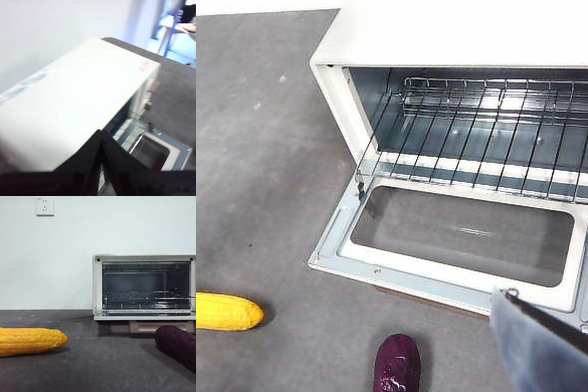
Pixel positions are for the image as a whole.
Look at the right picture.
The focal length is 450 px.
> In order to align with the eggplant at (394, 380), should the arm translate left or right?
right
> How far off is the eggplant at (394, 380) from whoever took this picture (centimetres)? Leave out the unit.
41.2
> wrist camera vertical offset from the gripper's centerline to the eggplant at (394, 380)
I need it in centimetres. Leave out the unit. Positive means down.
+21.9
